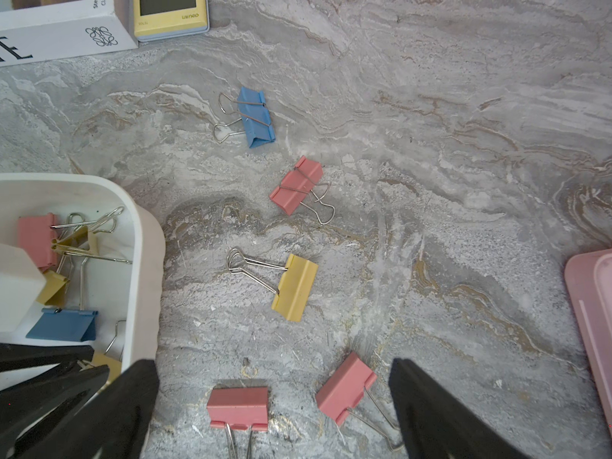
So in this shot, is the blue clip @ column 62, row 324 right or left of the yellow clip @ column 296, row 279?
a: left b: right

a

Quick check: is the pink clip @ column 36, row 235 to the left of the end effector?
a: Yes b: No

a

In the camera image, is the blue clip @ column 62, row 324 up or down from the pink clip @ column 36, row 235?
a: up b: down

b

